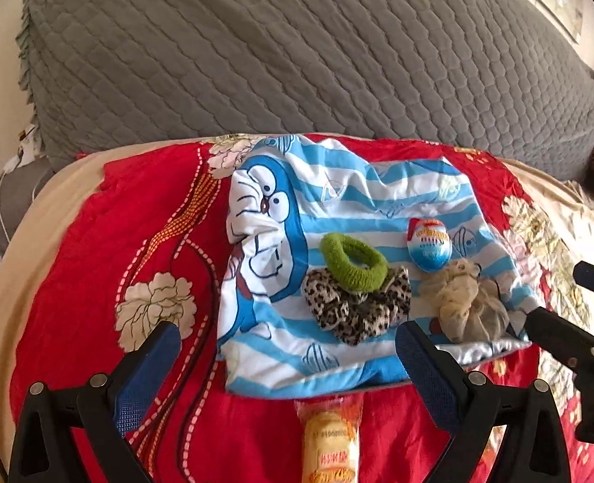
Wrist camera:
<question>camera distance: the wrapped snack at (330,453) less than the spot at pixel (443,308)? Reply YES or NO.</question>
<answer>YES</answer>
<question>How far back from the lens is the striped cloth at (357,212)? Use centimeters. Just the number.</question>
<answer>30.5</answer>
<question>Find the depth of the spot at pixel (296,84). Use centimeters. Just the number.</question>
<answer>42.5</answer>
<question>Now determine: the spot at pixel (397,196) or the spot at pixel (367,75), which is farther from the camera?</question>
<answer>spot at pixel (367,75)</answer>
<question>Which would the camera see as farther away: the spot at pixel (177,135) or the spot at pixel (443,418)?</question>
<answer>spot at pixel (177,135)</answer>
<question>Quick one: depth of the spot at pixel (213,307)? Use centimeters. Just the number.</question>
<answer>22.8</answer>
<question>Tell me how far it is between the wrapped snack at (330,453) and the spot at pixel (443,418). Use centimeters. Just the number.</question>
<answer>12.7</answer>
